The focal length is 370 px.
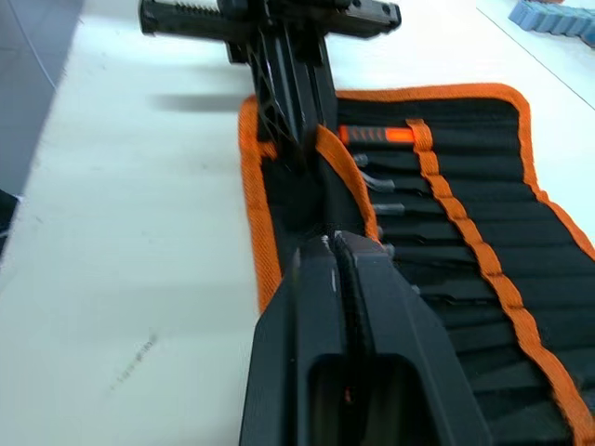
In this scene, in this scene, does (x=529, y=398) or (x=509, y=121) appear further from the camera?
(x=509, y=121)

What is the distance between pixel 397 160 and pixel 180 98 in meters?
0.114

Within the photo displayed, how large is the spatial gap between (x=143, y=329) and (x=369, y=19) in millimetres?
163

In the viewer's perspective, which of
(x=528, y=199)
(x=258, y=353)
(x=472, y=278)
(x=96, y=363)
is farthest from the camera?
(x=528, y=199)

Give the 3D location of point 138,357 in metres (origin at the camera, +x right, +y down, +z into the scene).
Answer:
(-0.047, 0.041, 0.109)

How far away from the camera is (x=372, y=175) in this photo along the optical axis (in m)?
0.178

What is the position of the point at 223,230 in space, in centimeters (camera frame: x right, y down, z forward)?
(-2.8, 0.4, 14.3)

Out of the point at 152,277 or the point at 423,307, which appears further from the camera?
the point at 152,277

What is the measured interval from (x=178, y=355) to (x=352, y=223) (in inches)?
3.09

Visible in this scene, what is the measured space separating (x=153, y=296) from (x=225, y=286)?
0.024m

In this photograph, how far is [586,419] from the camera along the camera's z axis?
11.5 cm

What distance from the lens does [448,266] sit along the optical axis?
0.148 metres

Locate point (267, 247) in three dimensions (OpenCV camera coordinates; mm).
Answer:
(-11, 10, 141)

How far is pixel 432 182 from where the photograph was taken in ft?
0.594

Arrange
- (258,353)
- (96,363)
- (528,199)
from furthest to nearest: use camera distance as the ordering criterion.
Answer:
(528,199) → (96,363) → (258,353)

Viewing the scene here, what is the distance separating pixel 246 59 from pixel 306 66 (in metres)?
0.038

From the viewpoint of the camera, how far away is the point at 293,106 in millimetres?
158

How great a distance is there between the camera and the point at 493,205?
0.181 m

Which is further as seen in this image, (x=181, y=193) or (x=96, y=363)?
(x=181, y=193)

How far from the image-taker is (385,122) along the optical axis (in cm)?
20.2

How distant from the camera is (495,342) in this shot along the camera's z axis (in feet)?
0.424

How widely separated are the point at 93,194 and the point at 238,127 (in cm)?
7.0

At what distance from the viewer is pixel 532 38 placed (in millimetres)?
380
